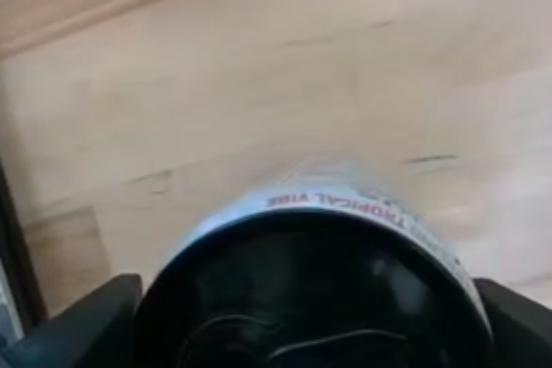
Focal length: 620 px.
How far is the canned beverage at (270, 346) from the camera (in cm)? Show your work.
Real size ≈ 5.1 cm
Opposite edges: (135, 346), (490, 346)
Size in the image = 490 - 135 = 355 px
Distance = focal length × real size / size in the image = 620 × 5.1 / 355 = 8.9 cm
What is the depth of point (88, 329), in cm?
8.2
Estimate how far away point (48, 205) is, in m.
0.255
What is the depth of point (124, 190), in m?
0.249
